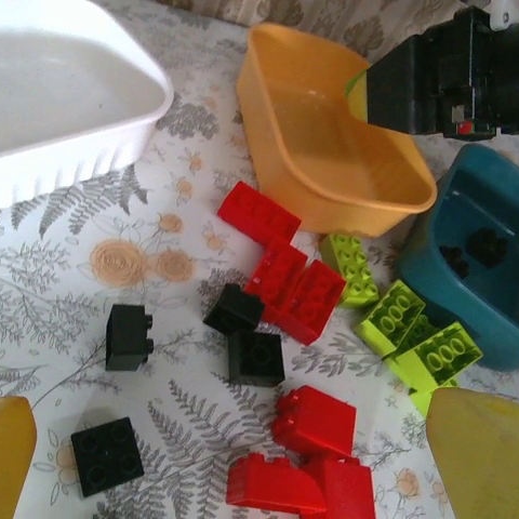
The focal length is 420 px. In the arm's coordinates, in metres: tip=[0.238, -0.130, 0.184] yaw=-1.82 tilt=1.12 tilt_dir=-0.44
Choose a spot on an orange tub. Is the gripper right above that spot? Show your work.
Orange tub: pixel (349, 175)
Going straight down, the gripper lands at: (115, 503)
Error right in the picture ≈ 0.204 m
Error up in the picture ≈ 0.312 m
Picture right, in the arm's axes = (cos(yaw), sin(yaw)) = (cos(-1.82), sin(-1.82)) = (-0.247, -0.969)
Picture up, in the arm's axes = (-sin(yaw), cos(yaw)) = (0.969, -0.247)
Move = error right × picture right + error up × picture up = 0.204 × (-0.247, -0.969) + 0.312 × (0.969, -0.247) = (0.252, -0.275) m
Target = tip + move = (0.238, -0.130) + (0.252, -0.275) = (0.490, -0.405) m
Length of the move = √(0.252² + (-0.275)²) = 0.373 m
Lined up (within 0.02 m)? 0.373 ≥ 0.02, so no
